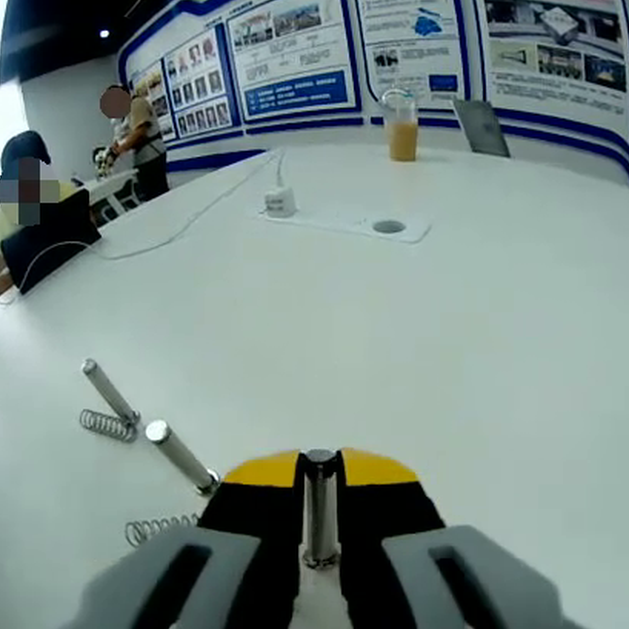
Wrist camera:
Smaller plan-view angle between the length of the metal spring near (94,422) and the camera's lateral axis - 8 deg
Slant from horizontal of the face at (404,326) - 0 deg
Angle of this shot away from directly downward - 52 deg
